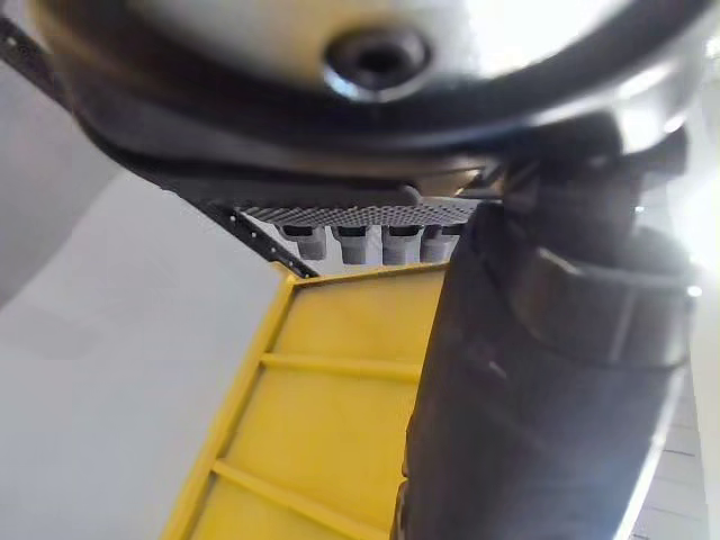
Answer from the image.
> Guess how far pixel 570,110 is from the lens. Measure in cm. Reply in plain English.
Pixel 570,110 lies at roughly 4.4 centimeters from the camera.
> depth of pixel 628,374
Measure in cm. Reply in plain English.
From where the picture was taken, pixel 628,374 is about 4.7 centimeters away.
> Could you estimate how far pixel 666,370 is from the camera in cm? Reply in plain English.
Along the camera's viewing axis, pixel 666,370 is 4.5 centimeters out.
> Kindly provide the distance between pixel 510,122 and pixel 666,370. Measure in cm. Reply in plain English.
Pixel 510,122 and pixel 666,370 are 3.9 centimeters apart.
> i need the depth for pixel 552,39
Measure in cm. Reply in plain English.
The camera is separated from pixel 552,39 by 4.0 centimeters.
> How far into the scene is pixel 493,186, counting from the camera in cm? Reply in plain English.
From the lens, pixel 493,186 is about 5.4 centimeters away.
> i need the depth for pixel 392,79
Measure in cm. Reply in plain English.
In this image, the depth of pixel 392,79 is roughly 4.5 centimeters.
